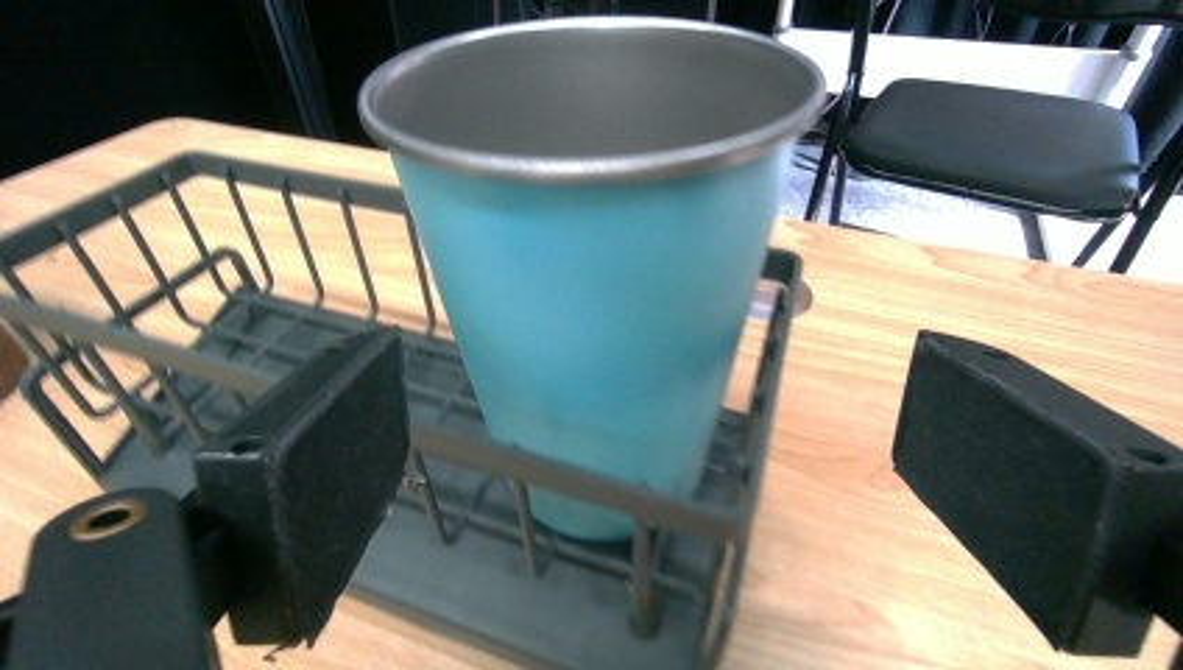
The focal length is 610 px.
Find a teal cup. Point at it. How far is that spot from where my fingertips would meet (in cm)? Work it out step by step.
Where the fingertips would meet: pixel (638, 370), depth ≈ 11.2 cm
Teal cup: pixel (590, 135), depth ≈ 15.6 cm
Ahead = object depth - fingertip depth = 15.6 - 11.2 = 4.4 cm
Right of the fingertips ≈ -0.9 cm
Down from the fingertips ≈ -5.8 cm
Straight-line distance = √(ahead² + right² + down²) = √(4.4² + (-0.9)² + (-5.8)²) = 7.3 cm
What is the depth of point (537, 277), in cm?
9.9
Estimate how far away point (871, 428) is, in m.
0.251
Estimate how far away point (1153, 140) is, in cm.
153.0
